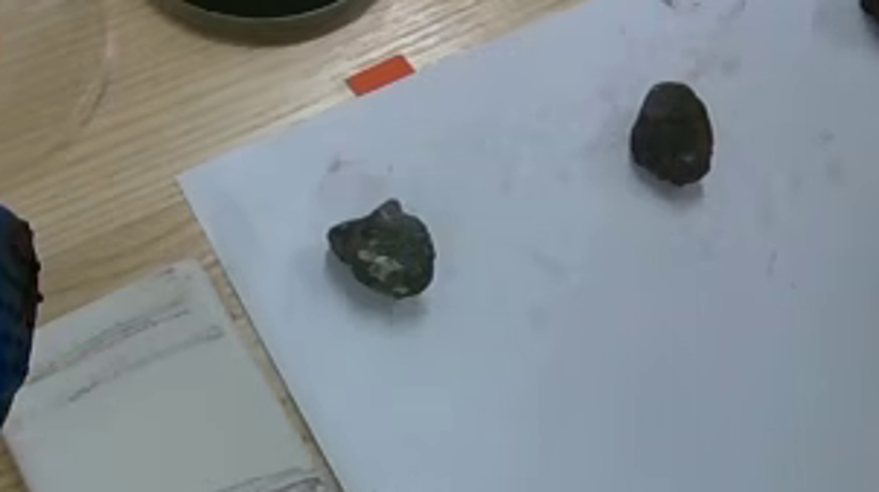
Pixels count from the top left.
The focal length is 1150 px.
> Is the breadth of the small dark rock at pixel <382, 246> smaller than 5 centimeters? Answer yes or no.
yes
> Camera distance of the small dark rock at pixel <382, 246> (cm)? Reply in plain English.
I'd estimate 29.8 centimeters.
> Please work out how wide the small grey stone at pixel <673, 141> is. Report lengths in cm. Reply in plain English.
roughly 2.2 centimeters
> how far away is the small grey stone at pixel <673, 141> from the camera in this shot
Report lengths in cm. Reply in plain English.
32.0 centimeters, roughly.
